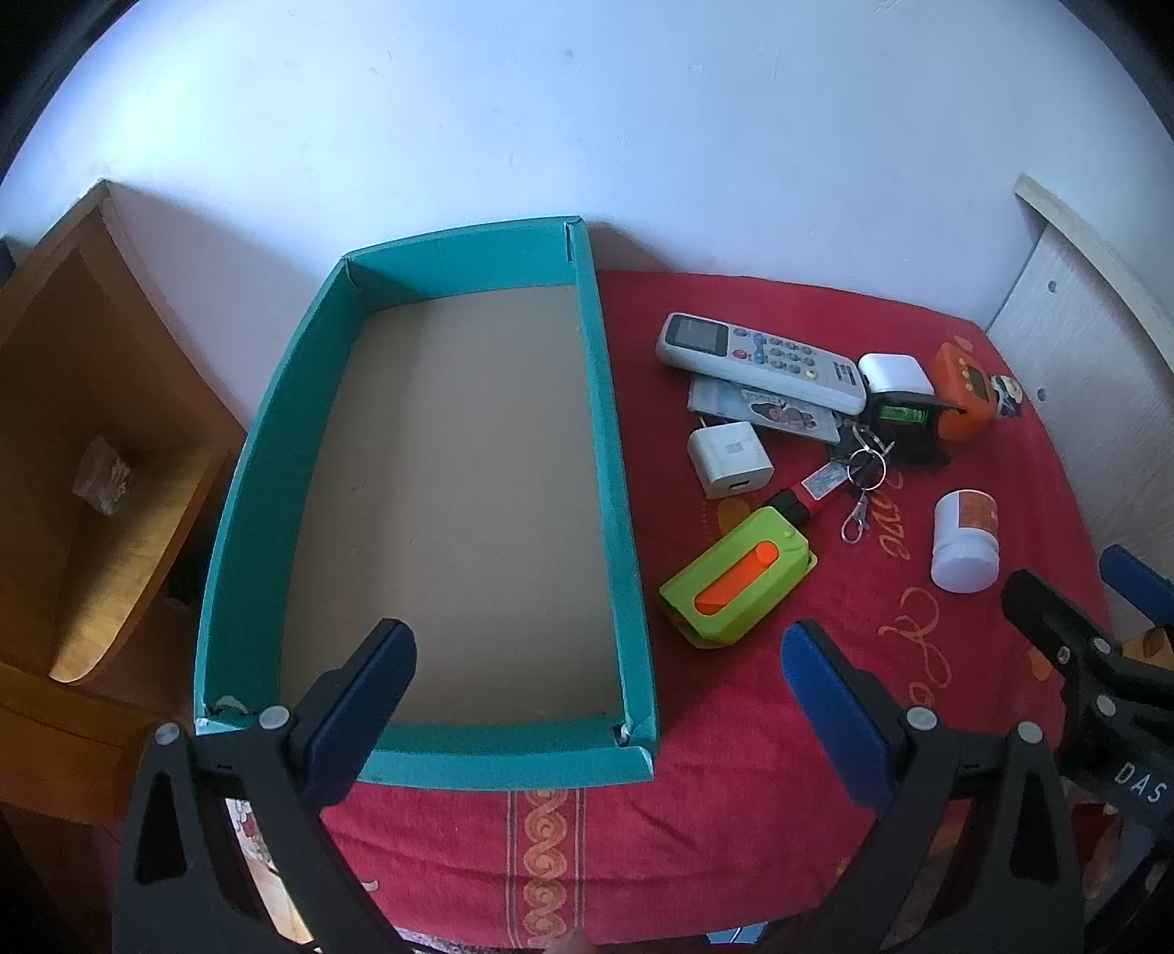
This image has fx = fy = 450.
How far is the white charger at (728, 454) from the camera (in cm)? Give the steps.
True size ≈ 3.6 cm
Endpoints: (716, 425), (744, 493)
Size in the image = √((744 − 716)² + (493 − 425)²) = 74 px
Distance from the camera = focal length × true size / size in the image = 450 × 3.6 / 74 = 21.9 cm
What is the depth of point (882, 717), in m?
0.06
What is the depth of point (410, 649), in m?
0.10
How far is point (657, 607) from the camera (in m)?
0.19
